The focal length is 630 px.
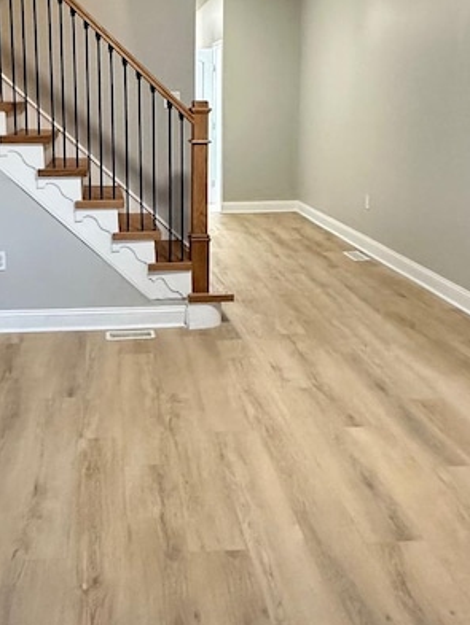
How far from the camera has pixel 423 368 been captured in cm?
343

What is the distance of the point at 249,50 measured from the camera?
22.8 ft

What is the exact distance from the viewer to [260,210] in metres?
7.53

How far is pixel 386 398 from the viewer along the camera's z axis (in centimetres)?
309

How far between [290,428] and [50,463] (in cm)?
99

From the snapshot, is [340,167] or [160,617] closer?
[160,617]

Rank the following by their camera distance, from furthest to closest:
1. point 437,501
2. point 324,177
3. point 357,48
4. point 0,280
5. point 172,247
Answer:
point 324,177, point 357,48, point 172,247, point 0,280, point 437,501

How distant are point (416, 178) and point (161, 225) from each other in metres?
1.93

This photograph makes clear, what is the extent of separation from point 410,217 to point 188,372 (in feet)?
8.28

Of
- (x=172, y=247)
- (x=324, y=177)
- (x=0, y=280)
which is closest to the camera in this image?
(x=0, y=280)

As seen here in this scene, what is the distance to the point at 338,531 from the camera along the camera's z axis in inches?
86.2

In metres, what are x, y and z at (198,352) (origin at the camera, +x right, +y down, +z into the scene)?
(-0.21, 0.19, 3.49)

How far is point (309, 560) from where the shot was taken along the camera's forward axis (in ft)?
6.74

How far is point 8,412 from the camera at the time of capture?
2770 mm

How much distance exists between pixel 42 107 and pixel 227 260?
81.8 inches

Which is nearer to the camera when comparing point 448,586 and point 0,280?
point 448,586

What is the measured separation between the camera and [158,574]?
1.94 m

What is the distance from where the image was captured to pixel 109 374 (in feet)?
10.4

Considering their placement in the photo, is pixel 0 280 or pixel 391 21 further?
pixel 391 21

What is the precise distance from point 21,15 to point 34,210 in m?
1.40

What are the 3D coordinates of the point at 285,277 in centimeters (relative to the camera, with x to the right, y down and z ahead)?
(37, -30, 494)

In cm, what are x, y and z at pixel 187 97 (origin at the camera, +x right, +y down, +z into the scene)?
(-34, -154, 428)

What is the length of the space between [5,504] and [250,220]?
528cm
